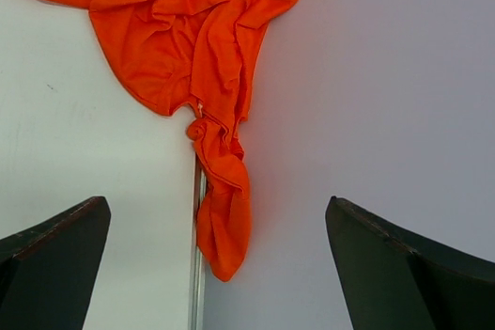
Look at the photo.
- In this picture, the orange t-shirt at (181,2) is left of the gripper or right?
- Left, judging by the image.
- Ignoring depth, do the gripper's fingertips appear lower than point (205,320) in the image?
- No.
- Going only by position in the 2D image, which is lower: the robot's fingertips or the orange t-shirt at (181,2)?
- The robot's fingertips are lower in the 2D image.
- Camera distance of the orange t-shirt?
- Estimated at 42.7 centimetres.
